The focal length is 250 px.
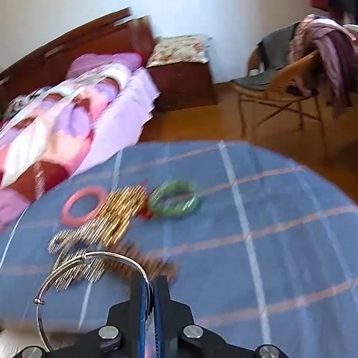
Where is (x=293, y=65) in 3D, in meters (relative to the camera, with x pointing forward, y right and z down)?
(0.876, 0.486, -0.490)

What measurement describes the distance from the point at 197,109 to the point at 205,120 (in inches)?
10.13

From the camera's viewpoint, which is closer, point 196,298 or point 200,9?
point 196,298

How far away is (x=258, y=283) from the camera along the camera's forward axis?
0.695 feet

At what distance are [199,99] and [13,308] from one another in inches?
82.34

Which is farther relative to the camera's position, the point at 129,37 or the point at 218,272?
the point at 129,37

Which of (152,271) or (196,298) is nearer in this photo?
(196,298)

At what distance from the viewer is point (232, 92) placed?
2.271 m

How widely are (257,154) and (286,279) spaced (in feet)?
0.665

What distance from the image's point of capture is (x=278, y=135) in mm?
1498

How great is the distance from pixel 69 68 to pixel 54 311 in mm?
2459

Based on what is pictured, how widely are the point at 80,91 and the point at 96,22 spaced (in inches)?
51.17

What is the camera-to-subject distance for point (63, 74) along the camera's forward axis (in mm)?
2147

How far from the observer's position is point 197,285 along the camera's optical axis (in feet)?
0.749

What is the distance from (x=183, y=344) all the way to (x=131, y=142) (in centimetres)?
142.3

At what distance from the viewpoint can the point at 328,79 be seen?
0.835 meters

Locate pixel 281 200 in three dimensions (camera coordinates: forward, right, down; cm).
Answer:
(28.4, 12.5, 2.2)

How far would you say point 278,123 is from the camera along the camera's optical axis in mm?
1618

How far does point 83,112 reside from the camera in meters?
1.021

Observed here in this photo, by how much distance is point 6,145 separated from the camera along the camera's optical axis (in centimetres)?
87.6

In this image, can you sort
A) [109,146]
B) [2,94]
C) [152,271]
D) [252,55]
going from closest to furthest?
1. [152,271]
2. [109,146]
3. [252,55]
4. [2,94]

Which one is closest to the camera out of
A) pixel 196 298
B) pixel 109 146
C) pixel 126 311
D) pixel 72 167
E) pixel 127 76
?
pixel 126 311

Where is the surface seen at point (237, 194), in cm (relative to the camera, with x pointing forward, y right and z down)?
(31.3, 7.5, 1.9)
